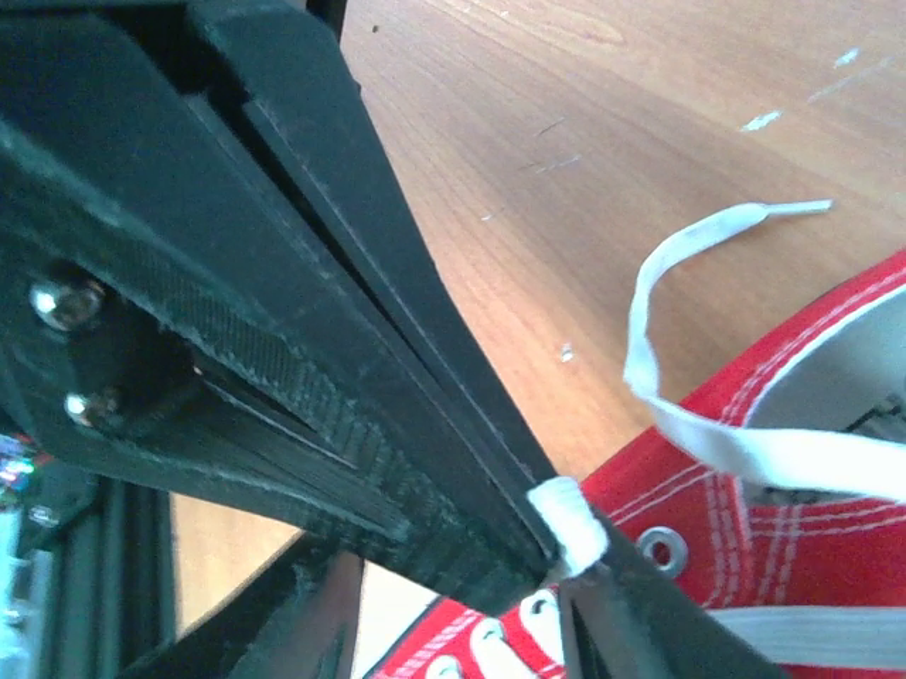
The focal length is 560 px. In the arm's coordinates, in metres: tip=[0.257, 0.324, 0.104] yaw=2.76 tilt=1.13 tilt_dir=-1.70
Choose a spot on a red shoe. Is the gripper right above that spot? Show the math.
Red shoe: pixel (762, 555)
Where the gripper would land: (459, 535)
Offset right in the picture ~ 0.045 m
Offset up in the picture ~ 0.000 m
Picture right, in the arm's axes = (cos(yaw), sin(yaw)) = (cos(2.76), sin(2.76)) = (-0.928, 0.372)
Picture up, in the arm's axes = (-sin(yaw), cos(yaw)) = (-0.372, -0.928)
Move = offset right * picture right + offset up * picture up = 0.045 * (-0.928, 0.372) + 0.000 * (-0.372, -0.928) = (-0.042, 0.017) m
New position = tip + move = (0.257, 0.324) + (-0.042, 0.017) = (0.215, 0.341) m
Length of the move = sqrt((-0.042)**2 + 0.017**2) = 0.045 m
Lined up (within 0.02 m)? 0.045 >= 0.02, so no
